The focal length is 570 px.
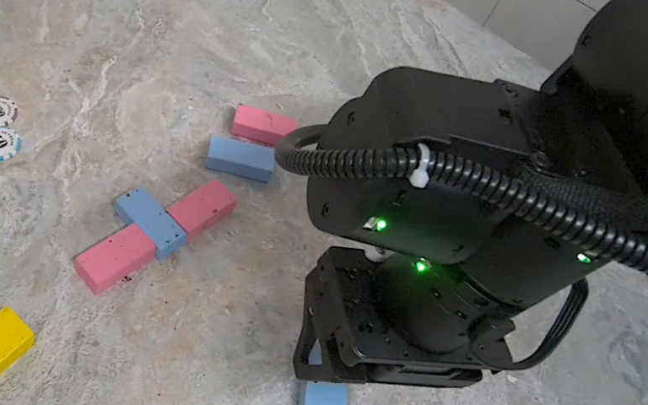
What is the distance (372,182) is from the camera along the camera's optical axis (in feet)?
0.826

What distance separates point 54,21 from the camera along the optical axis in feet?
1.886

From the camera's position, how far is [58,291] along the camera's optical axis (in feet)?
1.287

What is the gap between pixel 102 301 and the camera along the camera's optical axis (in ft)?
1.320

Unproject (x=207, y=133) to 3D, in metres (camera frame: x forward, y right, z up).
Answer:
(0.551, -0.112, 0.063)

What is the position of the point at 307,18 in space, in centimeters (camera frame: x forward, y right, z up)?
(73.0, -2.5, 21.0)

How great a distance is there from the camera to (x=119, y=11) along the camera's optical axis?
62.3 centimetres

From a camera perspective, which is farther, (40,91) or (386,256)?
(40,91)

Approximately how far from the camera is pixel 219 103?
584 mm

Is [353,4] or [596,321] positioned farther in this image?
[353,4]

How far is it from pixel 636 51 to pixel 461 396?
28.0cm

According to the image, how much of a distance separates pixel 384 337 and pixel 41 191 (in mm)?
291

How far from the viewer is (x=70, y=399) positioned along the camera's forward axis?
35.0 centimetres

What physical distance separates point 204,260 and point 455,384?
19.2cm

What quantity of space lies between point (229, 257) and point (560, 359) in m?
0.264

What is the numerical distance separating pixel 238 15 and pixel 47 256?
1.292ft

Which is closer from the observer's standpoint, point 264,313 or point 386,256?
point 386,256

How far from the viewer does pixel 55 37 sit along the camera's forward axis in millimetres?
560

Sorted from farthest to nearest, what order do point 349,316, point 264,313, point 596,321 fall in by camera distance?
point 596,321 > point 264,313 > point 349,316

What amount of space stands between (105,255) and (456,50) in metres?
0.528

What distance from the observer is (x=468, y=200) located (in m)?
0.275

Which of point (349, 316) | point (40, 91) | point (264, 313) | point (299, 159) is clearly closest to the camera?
point (299, 159)

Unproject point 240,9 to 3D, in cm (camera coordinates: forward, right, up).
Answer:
(70.2, -10.2, 22.0)
